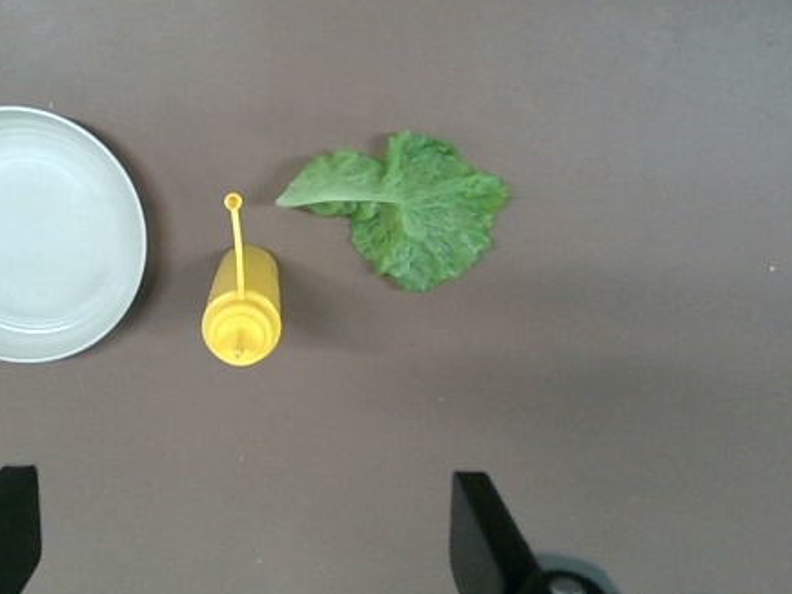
Using pixel coordinates with the origin at the top-left corner, does the yellow squeeze bottle @ (243, 314) have a smaller x value than the lettuce leaf?
yes

Does nudging the yellow squeeze bottle @ (243, 314) toward the right edge of the picture mean closing in on the lettuce leaf sideways?
yes

If this photo were flipped upside down, would the yellow squeeze bottle @ (243, 314) appear above the lettuce leaf?
yes

Moving your eyes upward from the bottom of the picture, which do you hit first: the lettuce leaf or the yellow squeeze bottle @ (243, 314)?
the yellow squeeze bottle

